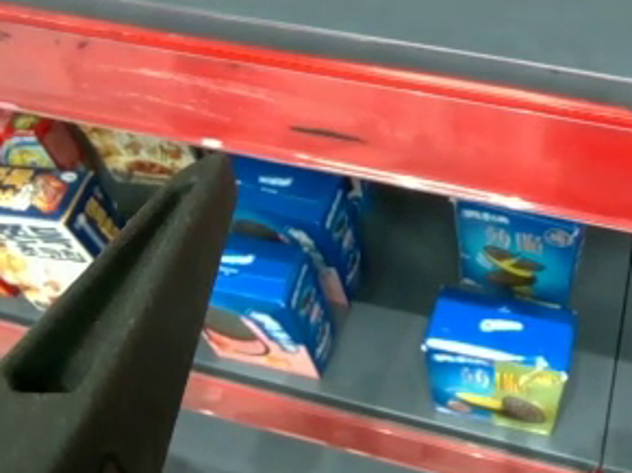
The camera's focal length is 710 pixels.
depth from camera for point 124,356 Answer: 88 millimeters
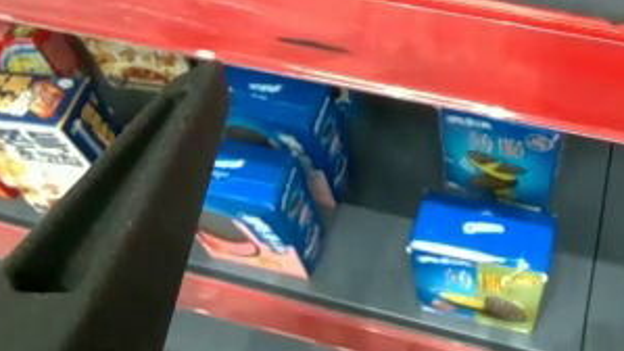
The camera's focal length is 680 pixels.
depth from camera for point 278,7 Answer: 239 millimeters
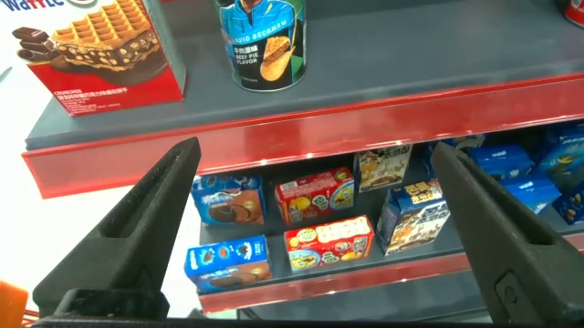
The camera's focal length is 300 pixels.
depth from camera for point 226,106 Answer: 240 millimeters
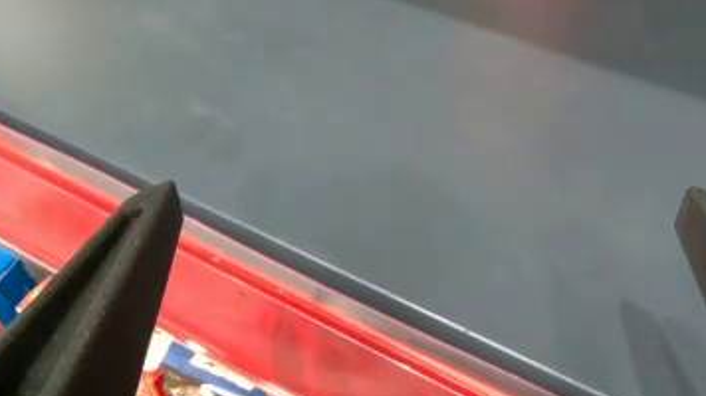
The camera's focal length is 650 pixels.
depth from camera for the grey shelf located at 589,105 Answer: 222 millimeters
